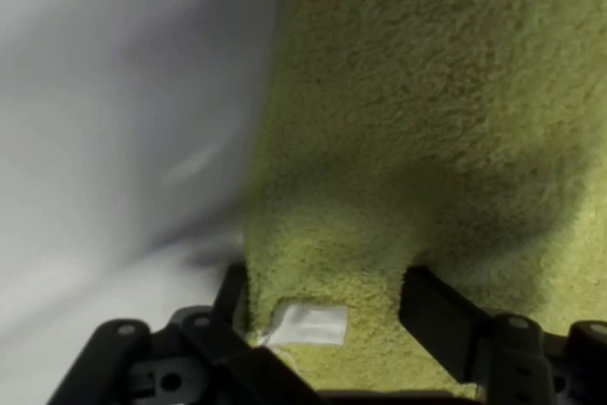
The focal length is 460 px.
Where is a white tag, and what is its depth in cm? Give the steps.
Pixel: (312, 324)
Edge pixels: (269, 324), (347, 321)
Span in the image = sqrt((347 - 269)^2 + (324 - 321)^2) = 78 px
Real span: about 2.7 cm
Depth = focal length * real span / span in the image = 460 * 2.7 / 78 = 15.9 cm
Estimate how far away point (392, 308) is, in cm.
15.5
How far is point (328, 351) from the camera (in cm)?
16.1
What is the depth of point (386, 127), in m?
0.129
